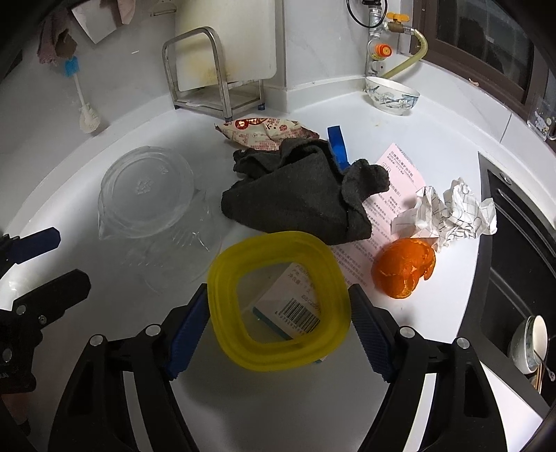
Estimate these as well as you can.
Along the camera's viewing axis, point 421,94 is 13.5 in out.
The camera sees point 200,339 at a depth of 4.7 in.
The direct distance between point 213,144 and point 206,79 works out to 5.2 in.
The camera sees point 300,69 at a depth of 10.8 in.
